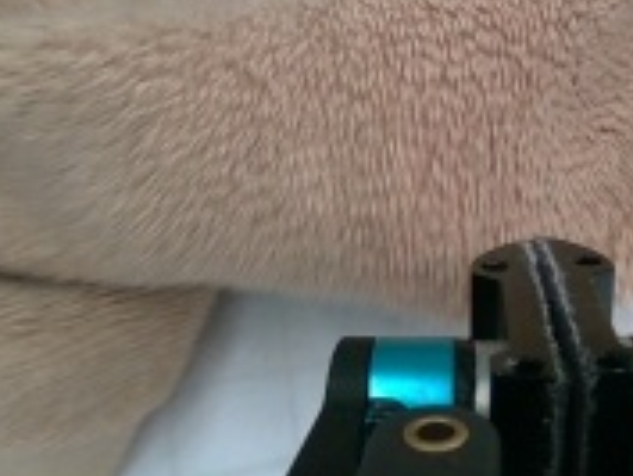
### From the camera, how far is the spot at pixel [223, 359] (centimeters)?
16.6 centimeters

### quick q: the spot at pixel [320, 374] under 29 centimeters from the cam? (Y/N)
Y

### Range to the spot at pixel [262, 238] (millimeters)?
138 millimeters

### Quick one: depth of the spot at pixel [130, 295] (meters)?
0.162 meters

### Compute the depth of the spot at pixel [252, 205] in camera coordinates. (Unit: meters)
0.136 meters

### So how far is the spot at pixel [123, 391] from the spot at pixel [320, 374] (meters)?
0.038 meters

